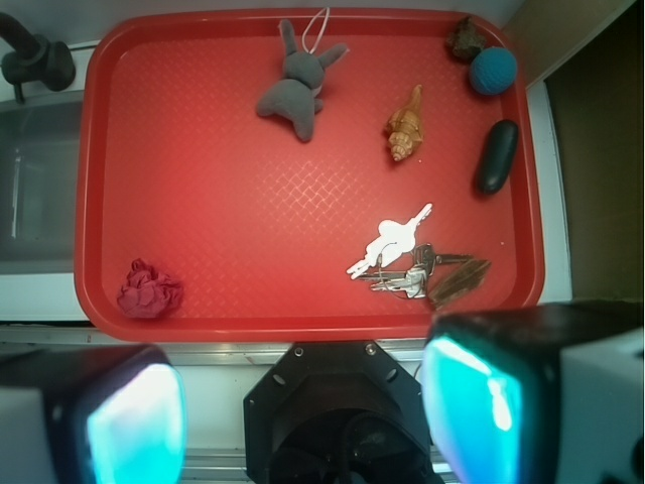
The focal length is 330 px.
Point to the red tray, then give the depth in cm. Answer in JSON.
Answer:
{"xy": [302, 252], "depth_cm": 30.0}

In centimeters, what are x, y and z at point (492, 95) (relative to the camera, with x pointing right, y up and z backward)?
(17.8, 14.5, -30.6)

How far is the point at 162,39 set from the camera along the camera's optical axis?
1.033ft

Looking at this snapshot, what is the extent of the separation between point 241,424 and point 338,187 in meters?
0.228

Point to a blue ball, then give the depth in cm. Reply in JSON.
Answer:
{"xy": [492, 71], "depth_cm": 29.1}

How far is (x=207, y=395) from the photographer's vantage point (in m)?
0.290

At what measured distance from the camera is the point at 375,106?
31.2cm

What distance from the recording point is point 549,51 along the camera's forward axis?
10.63 inches

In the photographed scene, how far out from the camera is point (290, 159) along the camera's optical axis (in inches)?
12.08

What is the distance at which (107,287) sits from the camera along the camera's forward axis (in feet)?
0.967

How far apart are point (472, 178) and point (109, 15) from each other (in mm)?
387

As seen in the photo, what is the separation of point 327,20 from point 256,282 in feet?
0.843

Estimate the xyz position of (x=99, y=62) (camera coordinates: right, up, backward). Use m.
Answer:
(-0.200, 0.179, -0.302)

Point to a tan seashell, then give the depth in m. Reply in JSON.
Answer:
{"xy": [405, 124], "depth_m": 0.282}

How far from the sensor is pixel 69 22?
302mm

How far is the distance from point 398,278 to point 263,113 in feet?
0.639

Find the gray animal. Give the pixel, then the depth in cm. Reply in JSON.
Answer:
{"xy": [296, 83], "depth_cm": 28.1}

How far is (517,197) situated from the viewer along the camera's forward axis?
302 millimetres
